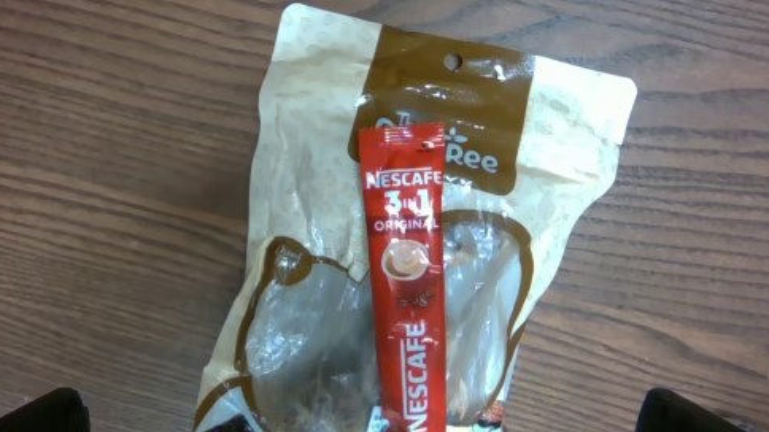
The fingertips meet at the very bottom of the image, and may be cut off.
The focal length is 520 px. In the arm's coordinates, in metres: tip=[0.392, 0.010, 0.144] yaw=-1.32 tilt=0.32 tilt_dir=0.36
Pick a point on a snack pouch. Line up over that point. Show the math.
Snack pouch: at (529, 110)
Where the gripper would land: (361, 279)
Error right in the picture ≈ 0.070 m
Error up in the picture ≈ 0.072 m
Picture right, in the arm's axes = (cos(yaw), sin(yaw)) = (cos(-1.32), sin(-1.32)) = (0.248, -0.969)
Picture up, in the arm's axes = (-sin(yaw), cos(yaw)) = (0.969, 0.248)
Move = error right × picture right + error up × picture up = 0.070 × (0.248, -0.969) + 0.072 × (0.969, 0.248) = (0.087, -0.050) m
Goal = tip + move = (0.392, 0.010) + (0.087, -0.050) = (0.479, -0.040) m
Distance to move = √(0.087² + (-0.050)²) = 0.100 m
Lined up already (within 0.02 m)? 0.100 ≥ 0.02, so no
